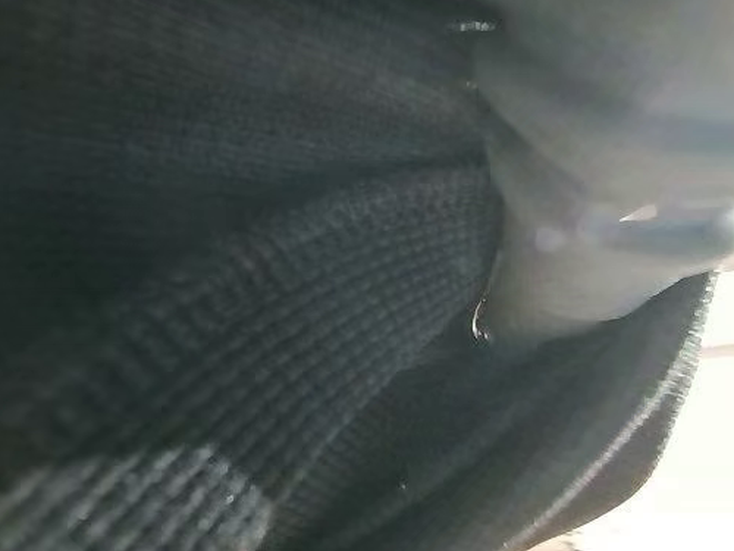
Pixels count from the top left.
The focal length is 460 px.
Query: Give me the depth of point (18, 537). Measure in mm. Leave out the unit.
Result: 59
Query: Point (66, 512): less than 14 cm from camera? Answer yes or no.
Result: Yes.
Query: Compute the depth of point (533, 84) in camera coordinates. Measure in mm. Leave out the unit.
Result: 60
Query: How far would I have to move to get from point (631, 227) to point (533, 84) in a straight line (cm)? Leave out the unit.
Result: 2.5
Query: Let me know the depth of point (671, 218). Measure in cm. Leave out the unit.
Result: 6.4
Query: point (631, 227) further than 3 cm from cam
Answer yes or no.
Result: Yes.
